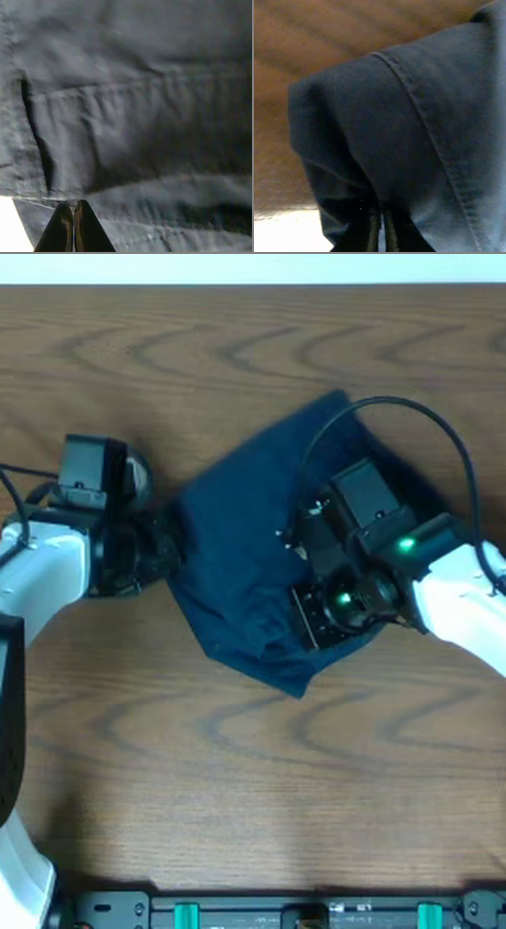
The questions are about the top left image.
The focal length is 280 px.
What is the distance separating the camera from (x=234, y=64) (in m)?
0.14

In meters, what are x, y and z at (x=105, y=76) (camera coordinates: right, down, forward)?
(-0.011, -0.027, 0.150)

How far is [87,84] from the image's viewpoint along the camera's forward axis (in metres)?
0.15

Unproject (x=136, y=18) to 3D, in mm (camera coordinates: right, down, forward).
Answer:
(4, -53, 139)

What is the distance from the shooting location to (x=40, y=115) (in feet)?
0.52

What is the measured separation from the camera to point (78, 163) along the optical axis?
0.16 m

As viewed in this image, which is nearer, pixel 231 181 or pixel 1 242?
pixel 231 181

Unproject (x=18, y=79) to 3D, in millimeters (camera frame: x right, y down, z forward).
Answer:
(-64, -28, 156)

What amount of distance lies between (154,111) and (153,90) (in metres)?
0.01

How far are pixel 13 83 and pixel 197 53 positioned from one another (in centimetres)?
10.2

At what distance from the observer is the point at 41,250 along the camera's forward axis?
0.197 ft

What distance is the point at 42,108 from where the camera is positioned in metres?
0.16

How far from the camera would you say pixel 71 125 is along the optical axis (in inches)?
6.17

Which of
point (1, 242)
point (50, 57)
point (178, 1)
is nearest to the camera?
point (178, 1)

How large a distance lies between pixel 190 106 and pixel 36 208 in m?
0.11

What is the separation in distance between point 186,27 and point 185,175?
0.234ft

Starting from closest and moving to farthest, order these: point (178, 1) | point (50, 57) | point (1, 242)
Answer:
point (178, 1) → point (50, 57) → point (1, 242)

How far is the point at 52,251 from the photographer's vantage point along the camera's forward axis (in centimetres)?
6.0

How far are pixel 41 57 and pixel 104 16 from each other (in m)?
0.04

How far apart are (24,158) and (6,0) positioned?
9.4 cm

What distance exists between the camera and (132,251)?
0.16 meters

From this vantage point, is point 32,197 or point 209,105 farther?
point 32,197

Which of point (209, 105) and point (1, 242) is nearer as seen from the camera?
point (209, 105)
